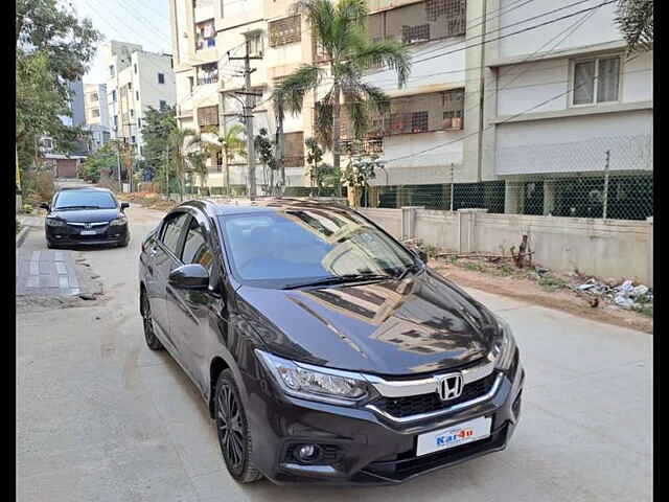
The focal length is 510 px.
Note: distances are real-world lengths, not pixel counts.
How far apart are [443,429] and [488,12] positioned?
1609 cm

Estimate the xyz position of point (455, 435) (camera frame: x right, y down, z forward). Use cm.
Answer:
(58, 89, 245)

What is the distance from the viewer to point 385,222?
12484 millimetres

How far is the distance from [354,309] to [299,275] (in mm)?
581

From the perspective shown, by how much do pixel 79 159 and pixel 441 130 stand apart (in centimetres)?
6368

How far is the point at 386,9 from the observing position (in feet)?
61.0

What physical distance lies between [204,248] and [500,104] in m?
14.3

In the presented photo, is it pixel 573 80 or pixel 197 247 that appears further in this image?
pixel 573 80

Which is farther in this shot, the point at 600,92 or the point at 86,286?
the point at 600,92

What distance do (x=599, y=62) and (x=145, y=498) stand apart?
15360 millimetres

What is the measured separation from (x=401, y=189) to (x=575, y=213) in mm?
7021

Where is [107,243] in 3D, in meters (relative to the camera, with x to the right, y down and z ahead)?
(-5.47, -0.19, 12.19)

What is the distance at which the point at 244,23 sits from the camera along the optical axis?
27.8 metres

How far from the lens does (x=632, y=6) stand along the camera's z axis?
6.88m

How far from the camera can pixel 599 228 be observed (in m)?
7.80

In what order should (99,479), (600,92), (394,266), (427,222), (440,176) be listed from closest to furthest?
(99,479), (394,266), (427,222), (600,92), (440,176)

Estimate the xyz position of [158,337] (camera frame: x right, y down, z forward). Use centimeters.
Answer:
(-165, 81, 475)

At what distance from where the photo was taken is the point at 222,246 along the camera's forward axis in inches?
135

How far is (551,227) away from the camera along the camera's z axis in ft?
28.2

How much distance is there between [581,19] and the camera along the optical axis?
1377 cm

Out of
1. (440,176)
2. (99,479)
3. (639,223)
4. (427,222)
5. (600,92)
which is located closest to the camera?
(99,479)

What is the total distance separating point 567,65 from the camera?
1430 centimetres
